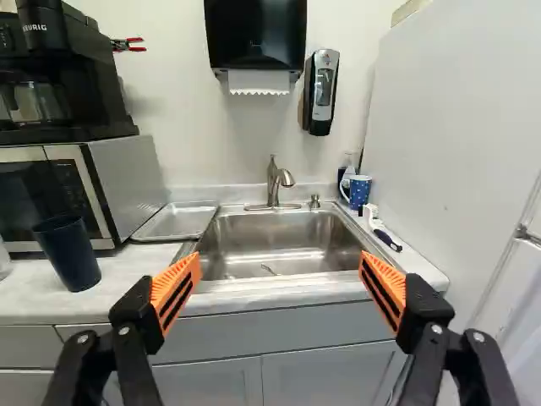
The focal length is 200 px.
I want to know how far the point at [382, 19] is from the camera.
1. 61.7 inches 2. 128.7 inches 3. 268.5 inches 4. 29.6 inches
4
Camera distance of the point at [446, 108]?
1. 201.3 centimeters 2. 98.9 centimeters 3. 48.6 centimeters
3
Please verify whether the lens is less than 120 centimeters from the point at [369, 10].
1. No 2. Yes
2
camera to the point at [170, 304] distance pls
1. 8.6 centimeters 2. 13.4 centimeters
2
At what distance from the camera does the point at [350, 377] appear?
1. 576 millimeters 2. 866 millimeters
1
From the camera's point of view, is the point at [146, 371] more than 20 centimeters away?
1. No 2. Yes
1
